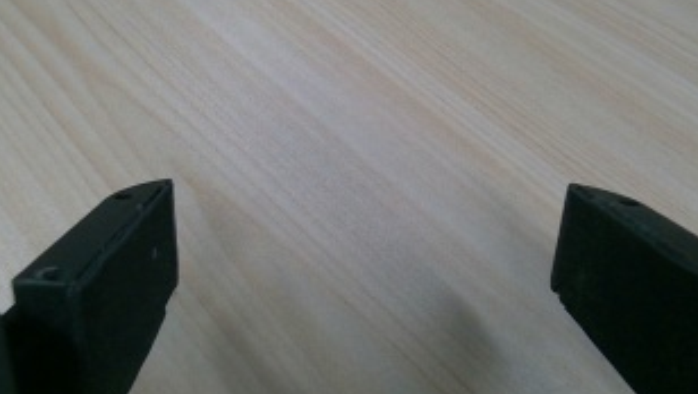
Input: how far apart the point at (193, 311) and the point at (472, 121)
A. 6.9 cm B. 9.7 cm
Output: B
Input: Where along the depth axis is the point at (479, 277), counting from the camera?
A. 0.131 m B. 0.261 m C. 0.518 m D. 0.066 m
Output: A
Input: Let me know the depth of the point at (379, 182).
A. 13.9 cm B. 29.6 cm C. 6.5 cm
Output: A
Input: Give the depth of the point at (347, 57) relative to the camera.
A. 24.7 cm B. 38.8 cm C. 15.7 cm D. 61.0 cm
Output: C
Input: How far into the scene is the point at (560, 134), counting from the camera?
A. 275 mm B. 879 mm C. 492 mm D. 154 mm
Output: D
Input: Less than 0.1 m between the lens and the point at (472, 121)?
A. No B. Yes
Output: A
